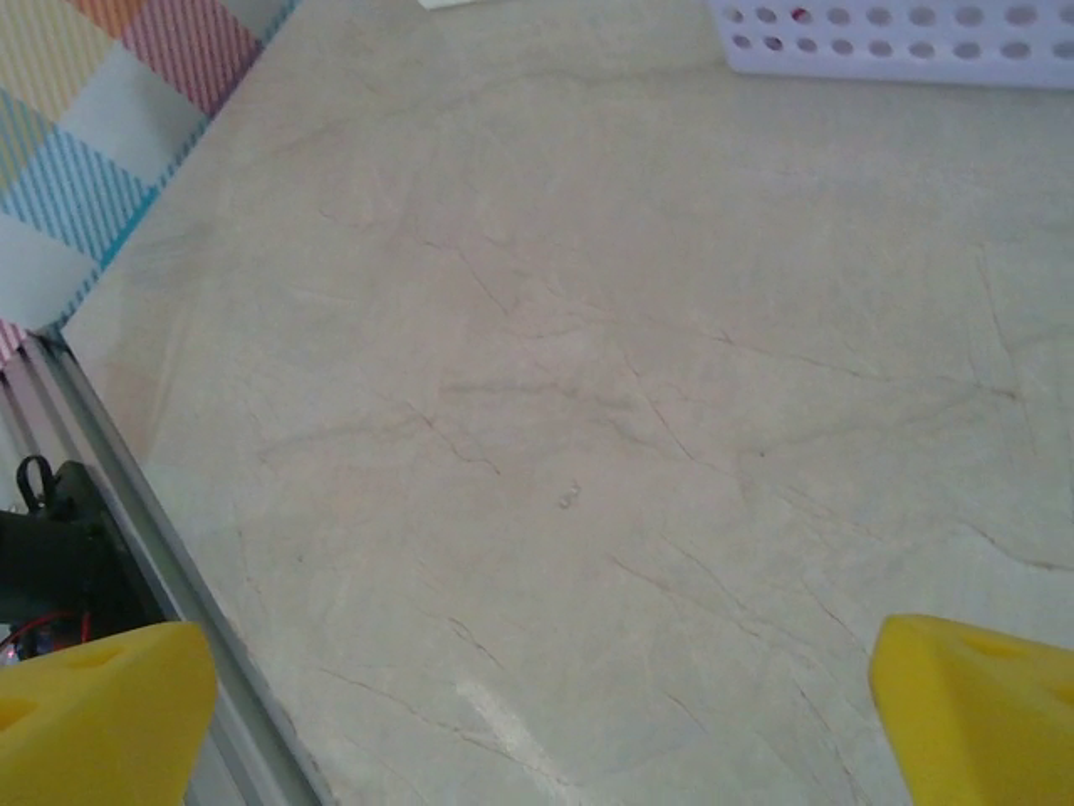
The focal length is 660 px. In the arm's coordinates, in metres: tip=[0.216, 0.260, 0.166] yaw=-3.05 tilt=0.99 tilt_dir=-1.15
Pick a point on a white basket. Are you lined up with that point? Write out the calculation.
White basket: pixel (1016, 42)
Spot straight below the gripper: (751, 692)
Gap right in the image ~ 0.126 m
Gap up in the image ~ 0.199 m
Image right, in the arm's axes = (cos(yaw), sin(yaw)) = (cos(-3.05), sin(-3.05)) = (-0.996, -0.091)
Image up, in the arm's axes = (-sin(yaw), cos(yaw)) = (0.091, -0.996)
Move = gap right * image right + gap up * image up = 0.126 * (-0.996, -0.091) + 0.199 * (0.091, -0.996) = (-0.107, -0.210) m
New position = tip + move = (0.216, 0.260) + (-0.107, -0.210) = (0.109, 0.050) m
Length of the move = sqrt((-0.107)**2 + (-0.210)**2) = 0.236 m
Lined up (within 0.02 m)? 0.236 >= 0.02, so no
